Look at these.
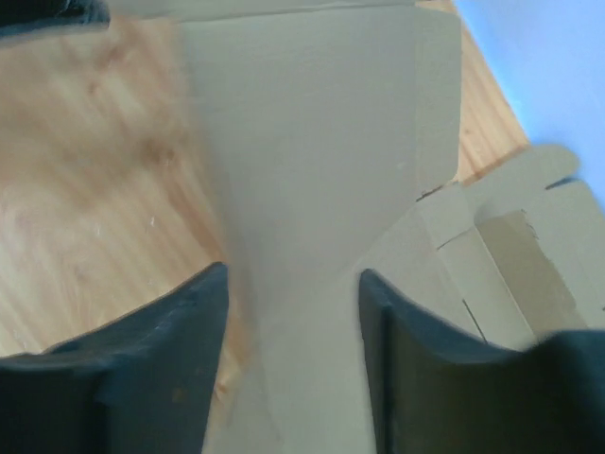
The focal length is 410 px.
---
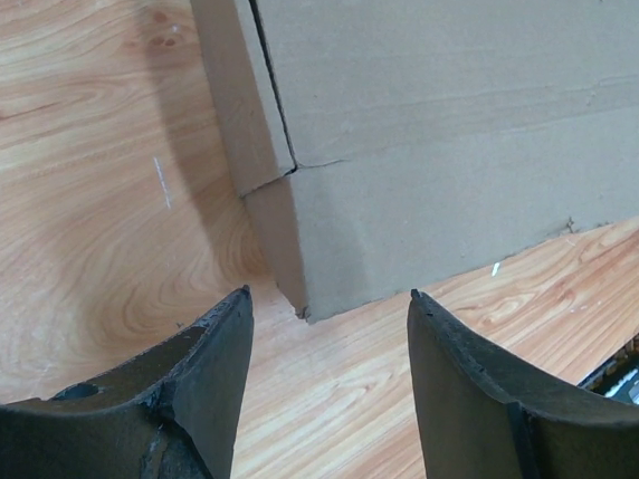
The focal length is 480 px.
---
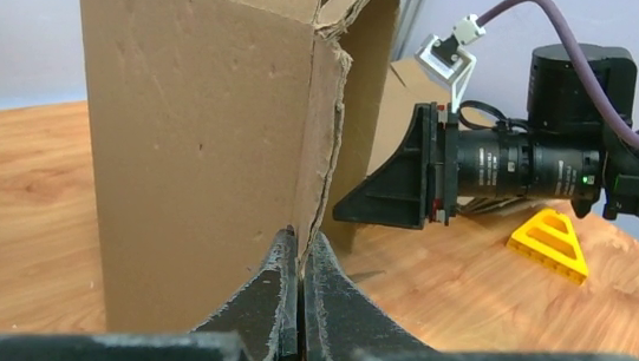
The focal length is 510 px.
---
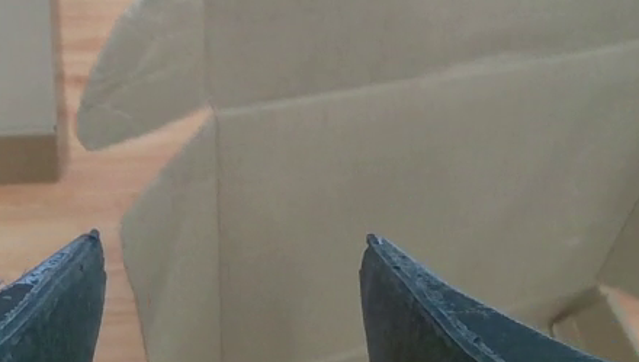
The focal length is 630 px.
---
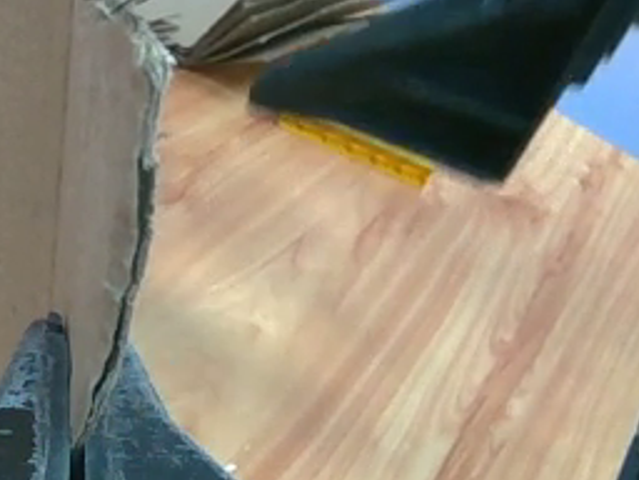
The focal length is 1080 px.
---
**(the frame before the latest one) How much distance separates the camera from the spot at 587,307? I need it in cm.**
45.8

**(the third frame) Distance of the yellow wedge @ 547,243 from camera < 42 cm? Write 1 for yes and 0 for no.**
0

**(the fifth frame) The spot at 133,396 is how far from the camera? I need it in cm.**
11.0

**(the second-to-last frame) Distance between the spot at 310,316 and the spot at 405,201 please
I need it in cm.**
8.2

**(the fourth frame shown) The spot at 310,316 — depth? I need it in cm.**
33.0

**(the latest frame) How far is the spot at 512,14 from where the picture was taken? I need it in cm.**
30.1

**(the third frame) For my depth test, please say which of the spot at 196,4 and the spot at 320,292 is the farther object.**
spot at 196,4

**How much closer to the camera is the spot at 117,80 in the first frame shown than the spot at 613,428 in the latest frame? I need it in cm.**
24.1

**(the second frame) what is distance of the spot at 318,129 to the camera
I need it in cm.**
17.3

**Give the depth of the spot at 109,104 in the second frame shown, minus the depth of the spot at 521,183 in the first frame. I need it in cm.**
-29.1

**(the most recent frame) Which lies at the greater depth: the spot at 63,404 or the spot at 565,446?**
spot at 565,446

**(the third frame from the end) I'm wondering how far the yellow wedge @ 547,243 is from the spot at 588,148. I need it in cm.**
32.8

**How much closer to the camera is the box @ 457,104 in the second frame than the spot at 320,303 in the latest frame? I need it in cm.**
34.4

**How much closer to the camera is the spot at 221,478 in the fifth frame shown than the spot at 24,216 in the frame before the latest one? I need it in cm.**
33.4

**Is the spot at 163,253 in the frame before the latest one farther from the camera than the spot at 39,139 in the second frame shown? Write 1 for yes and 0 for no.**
1

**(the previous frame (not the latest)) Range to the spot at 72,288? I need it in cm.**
11.0

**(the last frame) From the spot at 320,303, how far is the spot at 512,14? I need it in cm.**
26.6

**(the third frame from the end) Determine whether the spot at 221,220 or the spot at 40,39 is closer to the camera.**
spot at 221,220

